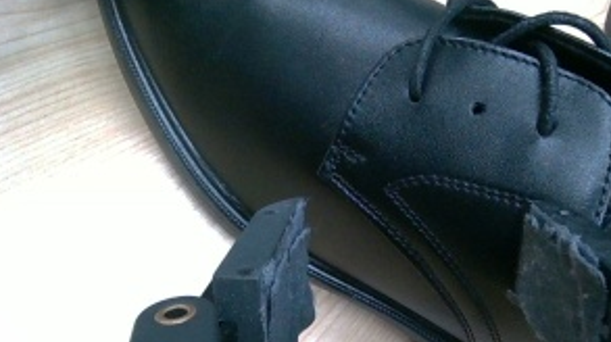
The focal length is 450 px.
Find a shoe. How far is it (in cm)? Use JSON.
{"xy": [461, 128], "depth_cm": 10.5}
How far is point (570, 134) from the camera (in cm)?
9.8
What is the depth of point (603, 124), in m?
0.097
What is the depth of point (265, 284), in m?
0.074
